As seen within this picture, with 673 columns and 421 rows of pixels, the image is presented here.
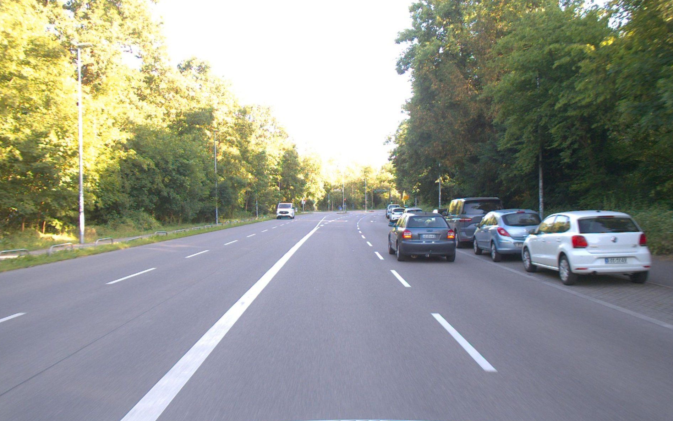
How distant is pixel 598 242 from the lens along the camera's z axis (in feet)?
34.7

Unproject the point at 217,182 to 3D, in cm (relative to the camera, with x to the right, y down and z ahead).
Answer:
(-1145, -258, 5499)

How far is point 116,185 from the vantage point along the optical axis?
112ft

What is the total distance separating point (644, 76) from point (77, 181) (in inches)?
922

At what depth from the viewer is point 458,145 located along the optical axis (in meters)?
34.4

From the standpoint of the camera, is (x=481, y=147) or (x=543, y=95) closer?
(x=543, y=95)

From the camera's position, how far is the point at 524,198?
28.4 meters

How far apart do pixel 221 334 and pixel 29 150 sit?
22585mm

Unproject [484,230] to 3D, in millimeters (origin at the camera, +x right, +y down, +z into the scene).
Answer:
(4757, 602, 18345)

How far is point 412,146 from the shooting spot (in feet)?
133

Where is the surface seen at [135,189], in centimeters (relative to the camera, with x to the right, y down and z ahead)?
(-1408, -143, 4030)

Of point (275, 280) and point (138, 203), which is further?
point (138, 203)

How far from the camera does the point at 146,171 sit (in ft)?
132

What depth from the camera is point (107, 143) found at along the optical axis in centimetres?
3249

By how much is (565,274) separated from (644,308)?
299cm

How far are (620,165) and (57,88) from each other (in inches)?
1062

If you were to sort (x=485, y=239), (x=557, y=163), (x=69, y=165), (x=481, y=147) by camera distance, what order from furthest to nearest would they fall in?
1. (x=481, y=147)
2. (x=69, y=165)
3. (x=557, y=163)
4. (x=485, y=239)

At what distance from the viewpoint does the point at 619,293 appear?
10.3 meters

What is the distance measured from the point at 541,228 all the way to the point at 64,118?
22.4 meters

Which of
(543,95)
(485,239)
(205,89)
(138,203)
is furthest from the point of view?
(205,89)

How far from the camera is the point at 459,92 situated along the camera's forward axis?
34.2 meters

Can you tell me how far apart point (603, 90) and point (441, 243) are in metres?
6.97

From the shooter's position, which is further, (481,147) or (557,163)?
(481,147)
